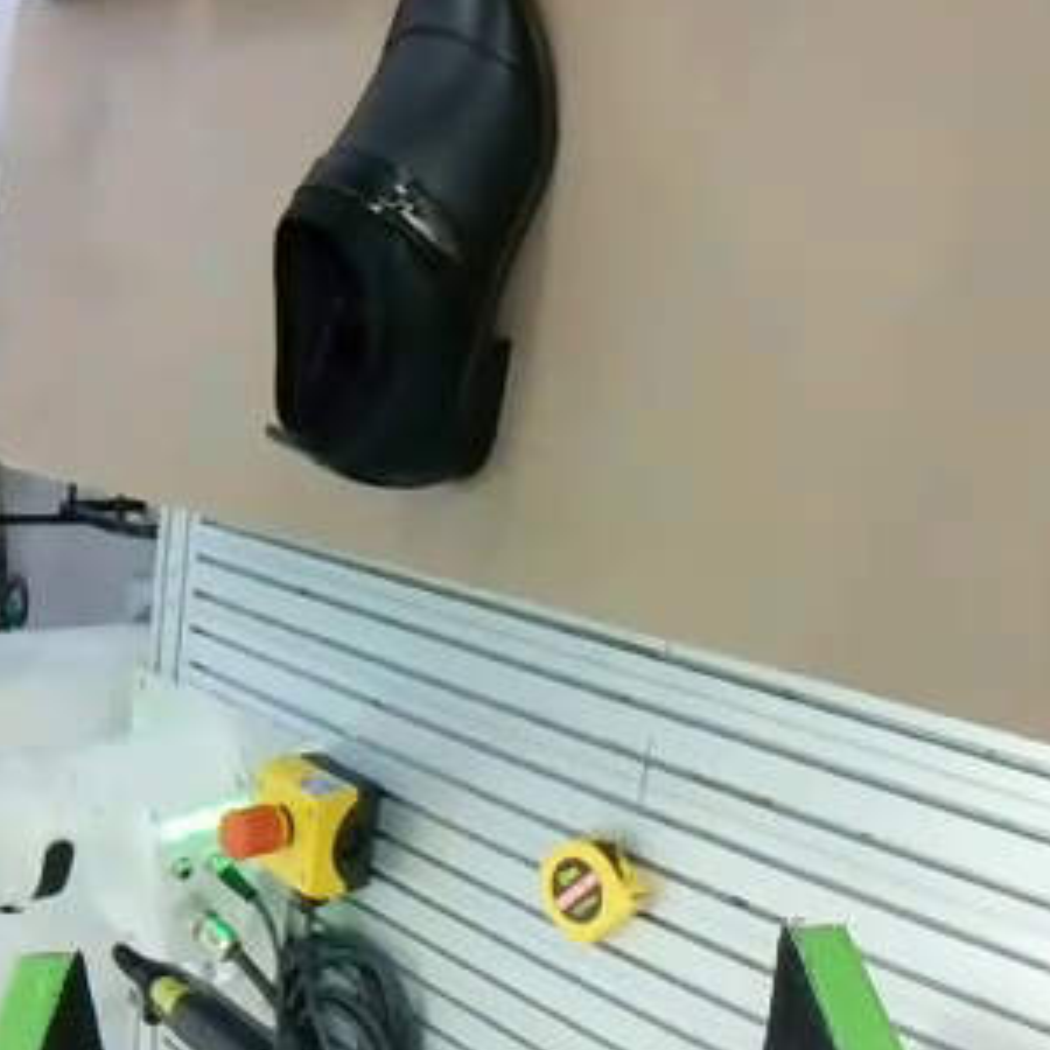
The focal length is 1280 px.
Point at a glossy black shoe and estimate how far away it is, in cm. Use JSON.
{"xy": [400, 229], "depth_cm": 52.8}
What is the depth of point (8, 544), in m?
3.069
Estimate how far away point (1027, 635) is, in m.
0.416
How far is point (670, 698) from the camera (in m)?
0.698
